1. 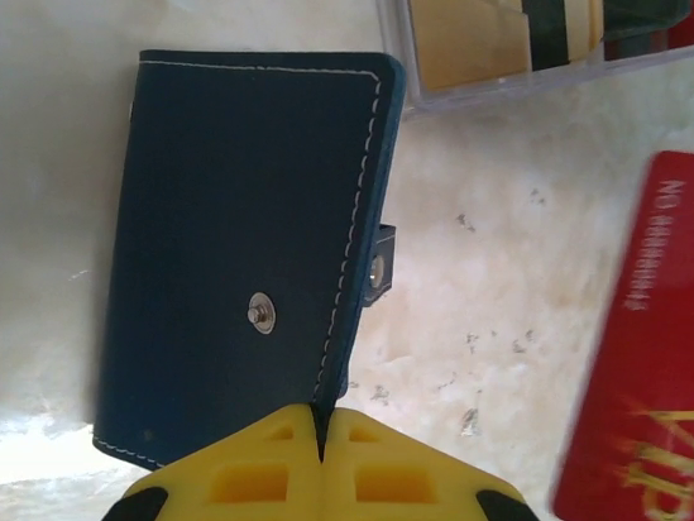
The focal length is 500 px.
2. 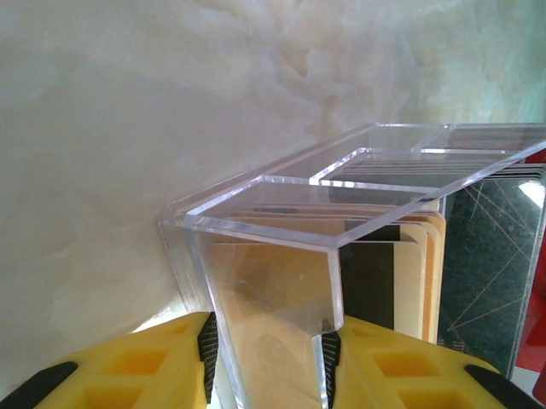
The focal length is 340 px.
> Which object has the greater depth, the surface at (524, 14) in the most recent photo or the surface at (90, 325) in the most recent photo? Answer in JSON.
{"value": "surface at (524, 14) in the most recent photo"}
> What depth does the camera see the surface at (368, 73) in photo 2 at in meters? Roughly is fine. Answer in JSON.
{"value_m": 0.13}
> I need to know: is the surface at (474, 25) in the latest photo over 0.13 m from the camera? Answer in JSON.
{"value": true}
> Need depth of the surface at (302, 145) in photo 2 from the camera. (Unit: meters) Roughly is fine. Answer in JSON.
{"value_m": 0.12}
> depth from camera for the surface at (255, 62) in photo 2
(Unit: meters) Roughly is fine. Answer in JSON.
{"value_m": 0.10}
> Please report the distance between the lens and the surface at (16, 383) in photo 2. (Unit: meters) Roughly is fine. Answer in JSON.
{"value_m": 0.08}
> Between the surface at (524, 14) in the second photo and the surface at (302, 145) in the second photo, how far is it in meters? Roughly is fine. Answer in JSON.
{"value_m": 0.20}
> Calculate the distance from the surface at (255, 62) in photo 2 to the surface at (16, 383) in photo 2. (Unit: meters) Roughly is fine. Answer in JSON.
{"value_m": 0.10}
